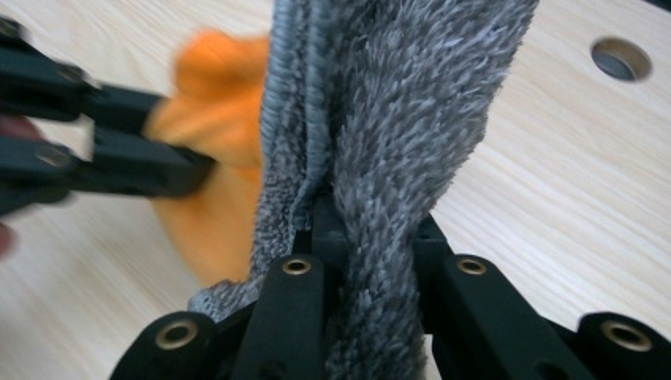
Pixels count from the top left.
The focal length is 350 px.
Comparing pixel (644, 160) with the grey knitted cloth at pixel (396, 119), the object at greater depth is pixel (644, 160).
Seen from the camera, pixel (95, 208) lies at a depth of 221 mm.
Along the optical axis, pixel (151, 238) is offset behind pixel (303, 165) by 122 mm.
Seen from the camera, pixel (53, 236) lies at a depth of 212 mm.
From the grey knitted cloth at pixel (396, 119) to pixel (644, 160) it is 276 mm.
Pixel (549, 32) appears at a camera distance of 300 mm.
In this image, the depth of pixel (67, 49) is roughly 272 mm.
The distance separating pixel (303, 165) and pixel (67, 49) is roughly 292 mm.
